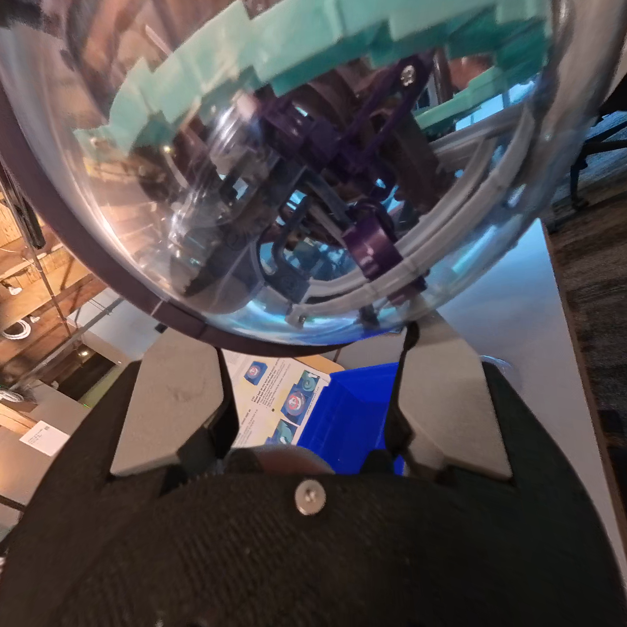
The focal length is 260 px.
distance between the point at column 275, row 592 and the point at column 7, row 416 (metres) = 5.421
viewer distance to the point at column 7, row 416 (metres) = 3.445
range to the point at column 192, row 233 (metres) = 0.068
